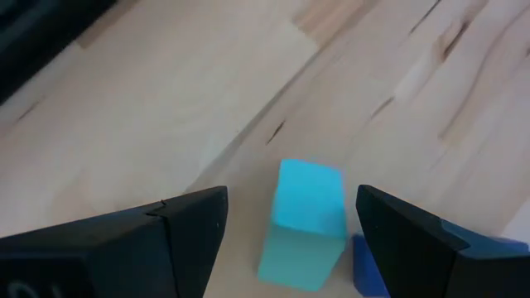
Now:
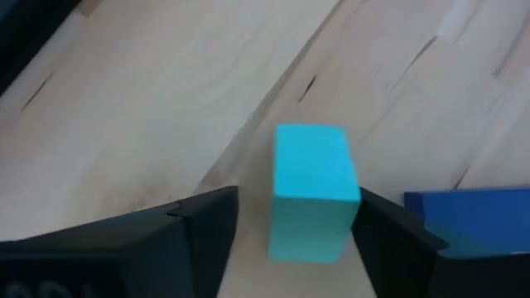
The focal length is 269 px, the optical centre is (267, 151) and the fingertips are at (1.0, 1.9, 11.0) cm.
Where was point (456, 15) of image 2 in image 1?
[412, 80]
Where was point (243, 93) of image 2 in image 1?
[219, 128]
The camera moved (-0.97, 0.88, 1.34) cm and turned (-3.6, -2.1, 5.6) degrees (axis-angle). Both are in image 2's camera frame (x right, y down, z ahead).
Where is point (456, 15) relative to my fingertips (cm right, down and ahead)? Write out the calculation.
Match in image 1: (412, 80)
Lens distortion: small
Without the rotation = (412, 80) rotated by (3.6, 2.1, -5.6) degrees = (419, 45)
Disparity in x = 419 − 456 = -37 px
Pixels from centre = 419 − 267 = 152 px
Depth = (focal length × move right − pixels from centre × move ahead) ÷ disparity = (269 × (-0.97) − 152 × 1.34) ÷ (-37) = (-260.93 − 203.68) ÷ (-37) = -464.61 ÷ (-37) = 12.6 cm
Right of the camera ≈ 9.0 cm
Down from the camera ≈ -6.5 cm
From the fingertips = (right, down, depth) − fingertips = (9.0, -6.5, 12.6) − (1.0, 1.9, 11.0) = (8.0, -8.4, 1.6) cm
Between the fingers? no
